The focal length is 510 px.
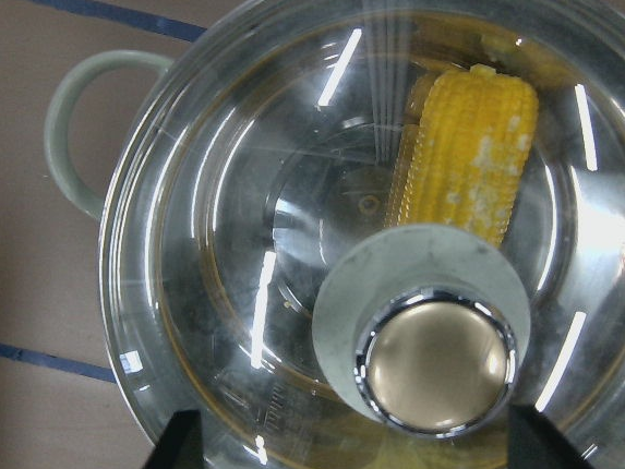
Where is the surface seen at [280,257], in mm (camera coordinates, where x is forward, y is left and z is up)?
(293, 18, -14)

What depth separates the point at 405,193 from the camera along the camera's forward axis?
248 millimetres

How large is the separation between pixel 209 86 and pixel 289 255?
0.420 feet

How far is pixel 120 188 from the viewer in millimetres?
191

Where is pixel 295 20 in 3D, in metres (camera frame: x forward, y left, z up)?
(0.182, 0.006, 0.077)

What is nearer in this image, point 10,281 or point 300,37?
point 300,37

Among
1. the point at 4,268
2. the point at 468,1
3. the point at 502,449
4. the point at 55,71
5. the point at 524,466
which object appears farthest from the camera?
the point at 4,268

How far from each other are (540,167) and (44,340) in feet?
1.104

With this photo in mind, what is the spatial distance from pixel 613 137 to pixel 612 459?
0.442 feet

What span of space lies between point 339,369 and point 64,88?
148 mm

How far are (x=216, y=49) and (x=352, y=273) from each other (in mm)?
94

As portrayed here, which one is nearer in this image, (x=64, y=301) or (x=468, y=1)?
(x=468, y=1)

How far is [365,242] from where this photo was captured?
160 mm

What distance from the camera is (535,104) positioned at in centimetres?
22.0

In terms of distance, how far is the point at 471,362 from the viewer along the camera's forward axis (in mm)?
139

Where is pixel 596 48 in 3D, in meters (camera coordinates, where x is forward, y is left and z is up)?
(0.182, -0.102, 0.067)

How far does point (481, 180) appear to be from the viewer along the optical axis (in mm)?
223

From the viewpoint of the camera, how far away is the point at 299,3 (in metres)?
0.178

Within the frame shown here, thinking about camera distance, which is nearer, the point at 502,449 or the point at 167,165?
the point at 167,165

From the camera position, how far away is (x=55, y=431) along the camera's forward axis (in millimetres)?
372

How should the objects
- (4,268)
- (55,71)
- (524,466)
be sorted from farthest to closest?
(4,268), (55,71), (524,466)

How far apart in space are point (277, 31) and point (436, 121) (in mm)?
84

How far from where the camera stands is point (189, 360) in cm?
22.6
